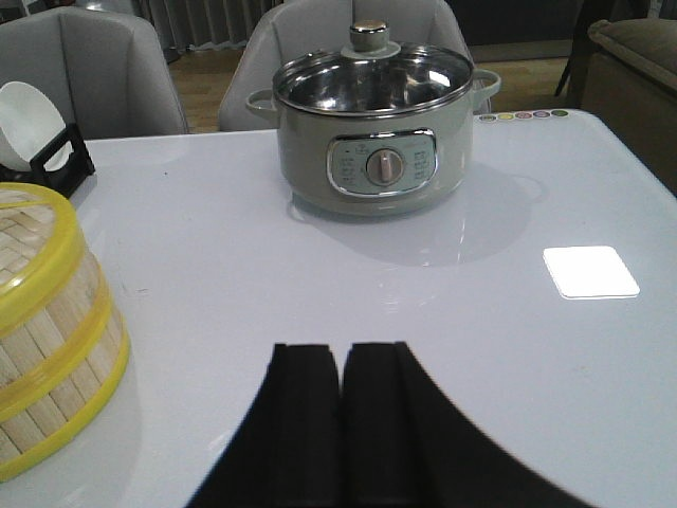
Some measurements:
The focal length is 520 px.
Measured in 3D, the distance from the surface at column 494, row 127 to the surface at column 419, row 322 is 17.5in.
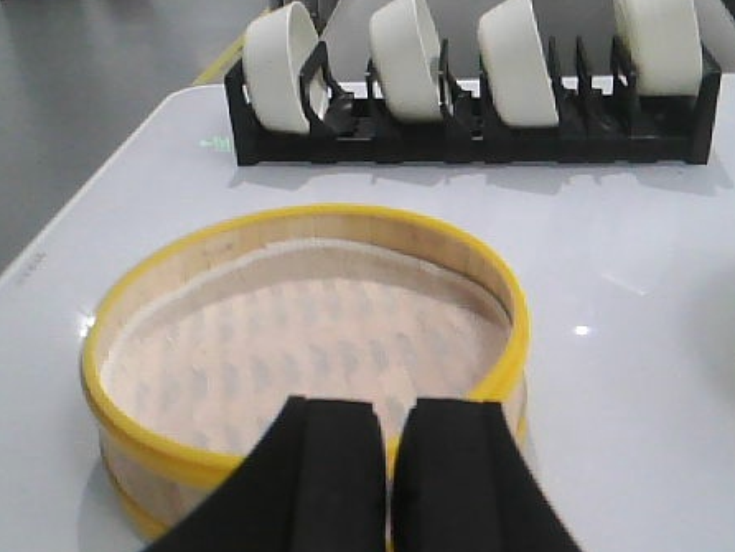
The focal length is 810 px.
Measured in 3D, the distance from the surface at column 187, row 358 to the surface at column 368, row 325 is 4.0in.
